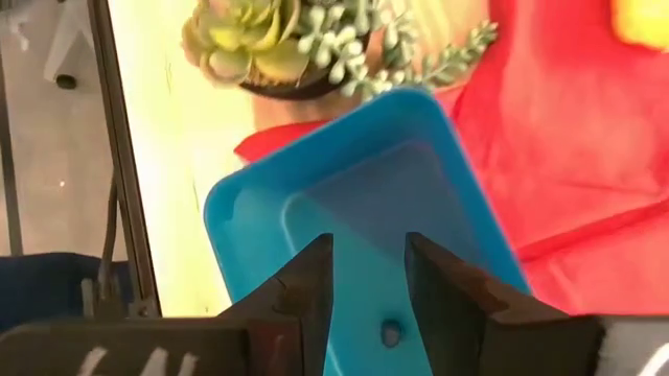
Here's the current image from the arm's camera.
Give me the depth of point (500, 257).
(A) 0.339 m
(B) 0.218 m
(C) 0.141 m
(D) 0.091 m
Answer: (C)
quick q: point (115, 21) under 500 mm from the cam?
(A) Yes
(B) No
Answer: (A)
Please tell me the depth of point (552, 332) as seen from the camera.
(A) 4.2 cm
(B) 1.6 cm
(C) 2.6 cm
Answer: (A)
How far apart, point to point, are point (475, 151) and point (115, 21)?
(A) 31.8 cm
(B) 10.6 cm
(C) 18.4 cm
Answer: (A)
